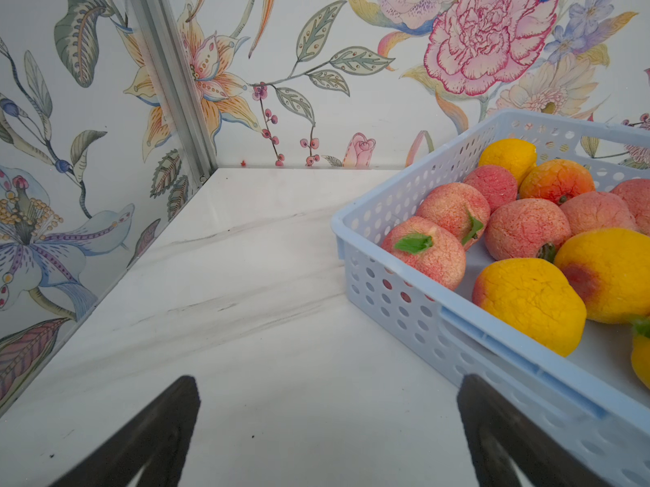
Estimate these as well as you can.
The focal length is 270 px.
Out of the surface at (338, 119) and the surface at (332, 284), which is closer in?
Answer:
surface at (332, 284)
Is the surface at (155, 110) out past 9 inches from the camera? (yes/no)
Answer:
Yes.
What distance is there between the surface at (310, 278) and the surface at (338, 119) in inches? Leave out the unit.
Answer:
10.9
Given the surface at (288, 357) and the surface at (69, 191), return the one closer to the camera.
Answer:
surface at (288, 357)
